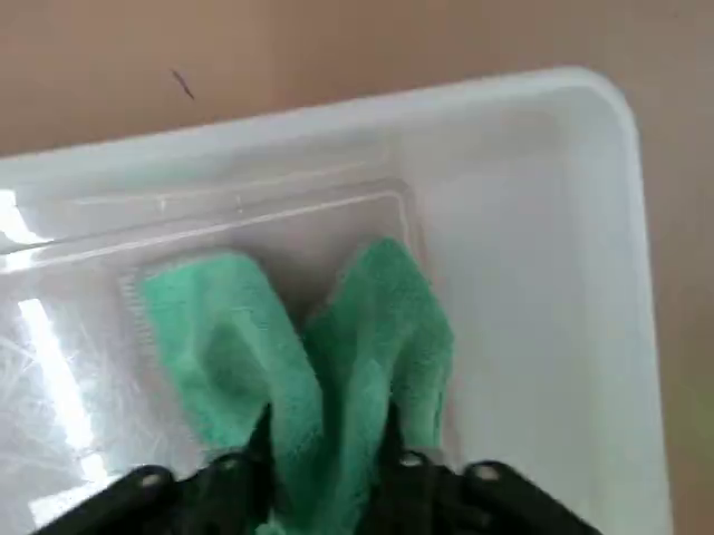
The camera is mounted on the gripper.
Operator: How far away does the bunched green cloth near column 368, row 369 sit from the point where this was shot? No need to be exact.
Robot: 13 cm
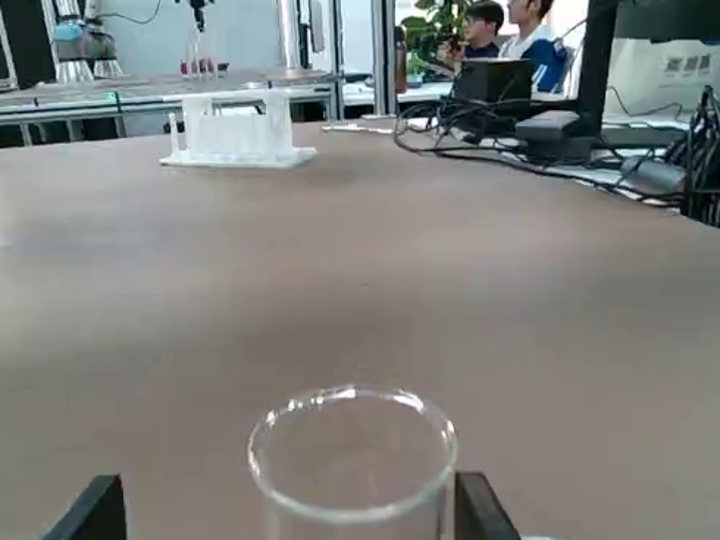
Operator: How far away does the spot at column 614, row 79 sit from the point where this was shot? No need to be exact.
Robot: 116 cm
